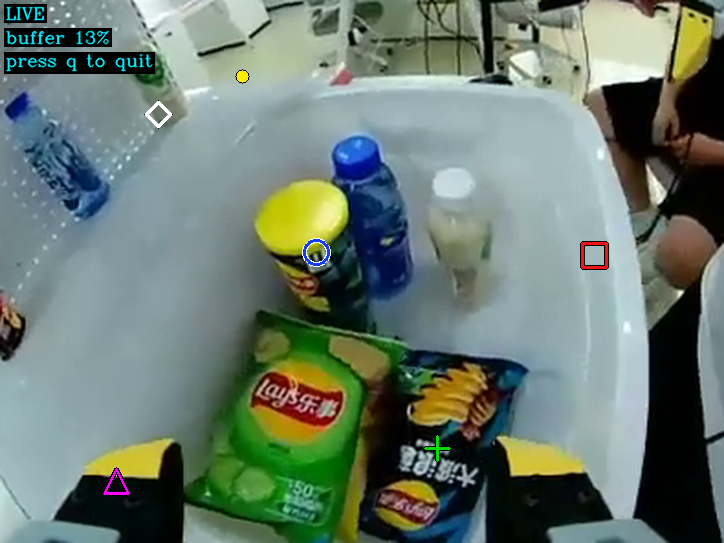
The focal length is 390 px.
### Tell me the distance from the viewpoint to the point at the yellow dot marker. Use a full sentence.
The range from the camera to the point at the yellow dot marker is 298.2 centimetres.

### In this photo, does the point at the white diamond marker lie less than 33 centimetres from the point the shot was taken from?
nope

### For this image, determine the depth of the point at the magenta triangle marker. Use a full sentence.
From where the picture was taken, the point at the magenta triangle marker is about 7.0 centimetres away.

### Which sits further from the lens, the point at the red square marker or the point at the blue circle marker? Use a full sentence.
For the point at the blue circle marker versus the point at the red square marker, the deeper object is the point at the blue circle marker.

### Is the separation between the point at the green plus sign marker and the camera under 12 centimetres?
nope

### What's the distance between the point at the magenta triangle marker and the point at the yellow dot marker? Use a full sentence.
The estimated distance from the point at the yellow dot marker to the point at the magenta triangle marker is 354.7 centimetres.

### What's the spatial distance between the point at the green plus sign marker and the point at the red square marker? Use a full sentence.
The real-world distance between the point at the green plus sign marker and the point at the red square marker is approximately 19.5 centimetres.

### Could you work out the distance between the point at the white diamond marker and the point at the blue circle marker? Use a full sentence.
The actual distance between the point at the white diamond marker and the point at the blue circle marker is close to 47.5 centimetres.

